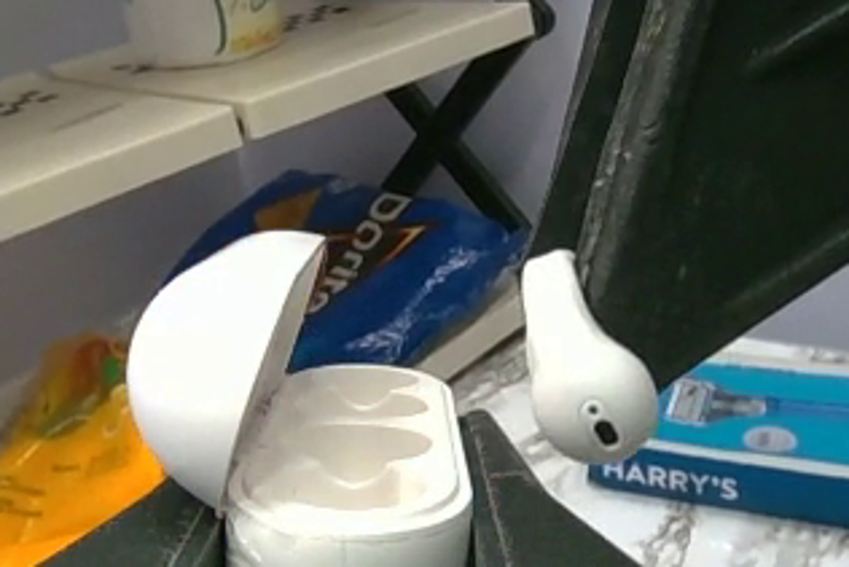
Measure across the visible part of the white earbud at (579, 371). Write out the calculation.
Physical size ~ 2.5 cm
Edge pixels: (525, 263), (622, 458)
Size in the image = sqrt((622 - 525)**2 + (458 - 263)**2) = 218 px
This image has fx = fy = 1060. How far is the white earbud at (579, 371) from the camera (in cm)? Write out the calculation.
Distance = focal length * physical size / size in the image = 1060 * 2.5 / 218 = 12.2 cm
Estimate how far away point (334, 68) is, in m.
0.595
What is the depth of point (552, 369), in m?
0.114
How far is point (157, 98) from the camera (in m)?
0.603
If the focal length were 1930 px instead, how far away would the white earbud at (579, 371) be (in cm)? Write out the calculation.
Distance = focal length * physical size / size in the image = 1930 * 2.5 / 218 = 22.1 cm
